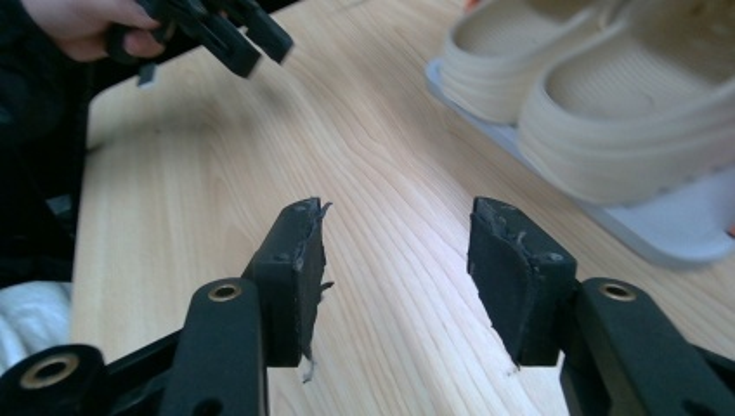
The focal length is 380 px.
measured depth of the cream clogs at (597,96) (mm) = 216
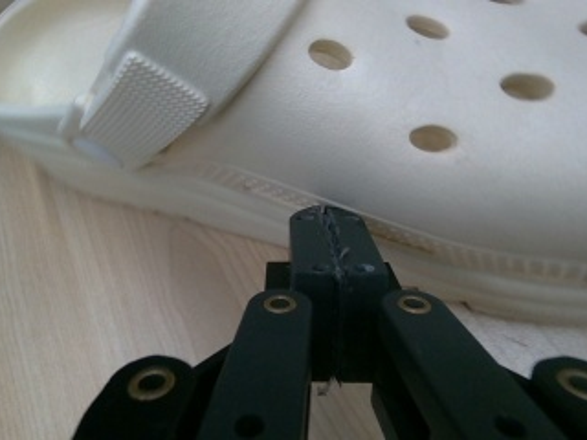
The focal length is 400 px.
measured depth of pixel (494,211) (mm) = 94
